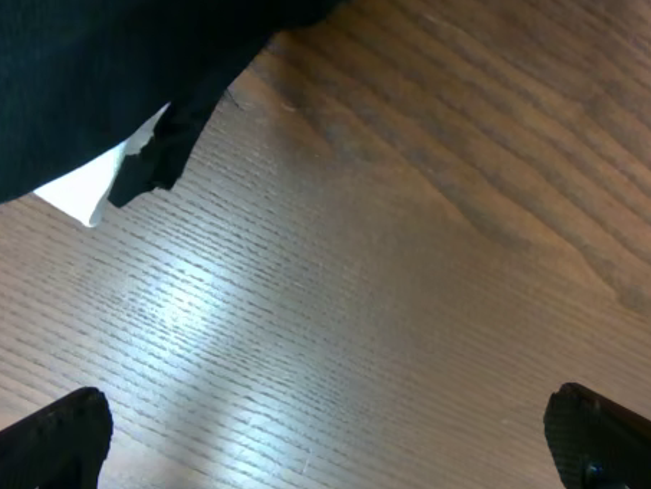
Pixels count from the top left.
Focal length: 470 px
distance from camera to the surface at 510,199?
21.5cm
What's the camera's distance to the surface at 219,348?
22.9cm
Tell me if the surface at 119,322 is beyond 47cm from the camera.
No
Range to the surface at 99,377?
23.1cm
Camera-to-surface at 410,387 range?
23.9cm
